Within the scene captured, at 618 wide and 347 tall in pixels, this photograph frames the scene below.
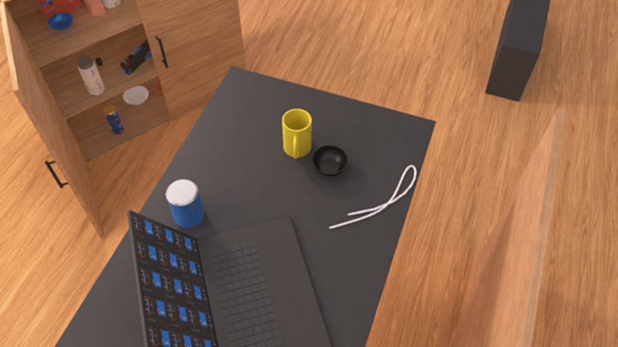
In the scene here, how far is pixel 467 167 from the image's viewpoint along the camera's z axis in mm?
2354

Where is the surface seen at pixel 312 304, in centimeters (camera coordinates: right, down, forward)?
(0.7, 29.2, 128.9)

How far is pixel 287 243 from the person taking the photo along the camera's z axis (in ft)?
4.519

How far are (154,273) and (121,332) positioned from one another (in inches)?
7.61

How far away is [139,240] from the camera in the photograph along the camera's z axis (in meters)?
1.191

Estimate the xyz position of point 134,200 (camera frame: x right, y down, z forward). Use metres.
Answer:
(-0.679, 0.103, 2.256)

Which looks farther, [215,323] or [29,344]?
[29,344]

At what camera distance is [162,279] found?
3.899 feet

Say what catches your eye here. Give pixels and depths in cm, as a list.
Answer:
- bowl (330,160): 153.0 cm
- can (185,203): 132.7 cm
- laptop (224,287): 131.1 cm

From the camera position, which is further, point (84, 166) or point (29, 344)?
point (84, 166)

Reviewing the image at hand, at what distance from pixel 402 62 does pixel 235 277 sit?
5.523ft

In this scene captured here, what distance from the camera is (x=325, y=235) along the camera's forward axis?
1.405m

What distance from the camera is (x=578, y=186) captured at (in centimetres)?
230.2

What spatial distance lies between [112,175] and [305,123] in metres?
1.125

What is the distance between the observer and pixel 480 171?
7.684ft

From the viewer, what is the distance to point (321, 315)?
1.274 metres

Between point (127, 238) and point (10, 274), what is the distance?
944mm

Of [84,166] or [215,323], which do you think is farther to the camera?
[84,166]
